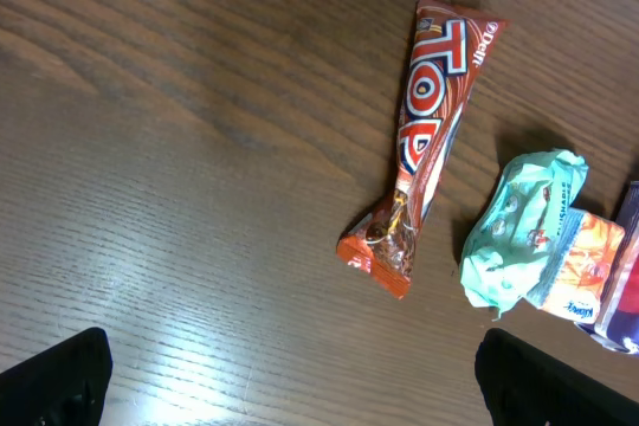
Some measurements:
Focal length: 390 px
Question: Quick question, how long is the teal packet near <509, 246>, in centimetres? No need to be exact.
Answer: About 11 centimetres.

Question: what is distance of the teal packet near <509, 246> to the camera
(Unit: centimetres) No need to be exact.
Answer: Estimated at 24 centimetres.

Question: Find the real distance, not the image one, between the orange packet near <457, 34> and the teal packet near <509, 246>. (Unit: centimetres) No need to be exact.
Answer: Somewhere around 13 centimetres.

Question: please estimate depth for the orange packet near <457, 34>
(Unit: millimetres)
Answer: I'd say 215 millimetres.

